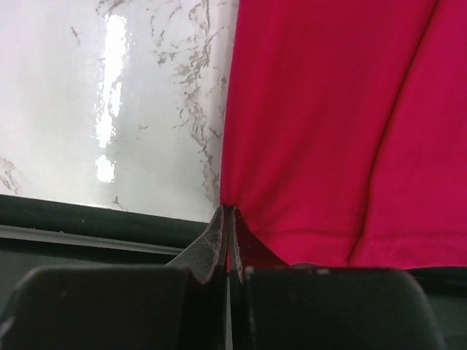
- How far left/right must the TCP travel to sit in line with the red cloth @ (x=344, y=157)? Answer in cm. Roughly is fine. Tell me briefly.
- About 6 centimeters to the right.
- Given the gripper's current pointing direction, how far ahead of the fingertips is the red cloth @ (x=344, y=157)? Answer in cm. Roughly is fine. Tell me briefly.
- 2 centimeters or so.
